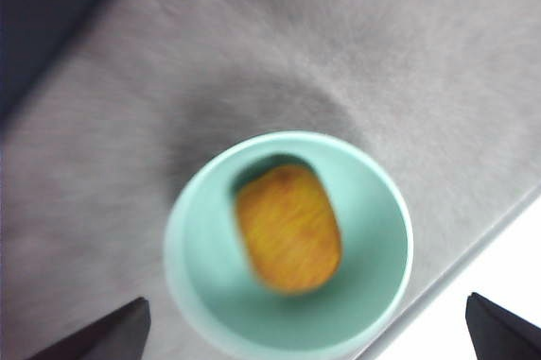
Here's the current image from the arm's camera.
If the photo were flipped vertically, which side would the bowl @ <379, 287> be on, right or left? right
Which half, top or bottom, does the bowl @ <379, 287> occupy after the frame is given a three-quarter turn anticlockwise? bottom
